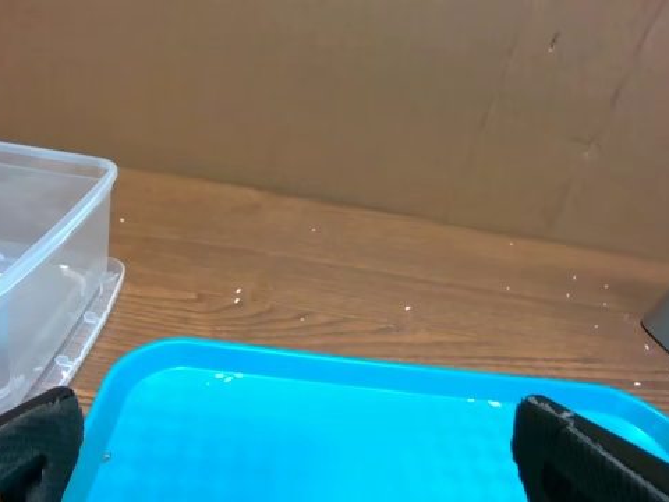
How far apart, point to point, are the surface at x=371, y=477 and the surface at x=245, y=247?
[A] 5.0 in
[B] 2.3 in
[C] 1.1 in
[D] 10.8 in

[D]

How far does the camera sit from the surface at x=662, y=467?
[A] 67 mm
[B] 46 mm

[A]

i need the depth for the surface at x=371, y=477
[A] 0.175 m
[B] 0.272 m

[B]

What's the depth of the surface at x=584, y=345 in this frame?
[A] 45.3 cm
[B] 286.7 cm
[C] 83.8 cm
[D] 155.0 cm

[A]

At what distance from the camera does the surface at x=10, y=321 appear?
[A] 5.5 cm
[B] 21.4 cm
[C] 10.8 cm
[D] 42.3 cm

[B]

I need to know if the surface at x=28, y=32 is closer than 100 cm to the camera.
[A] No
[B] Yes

[B]

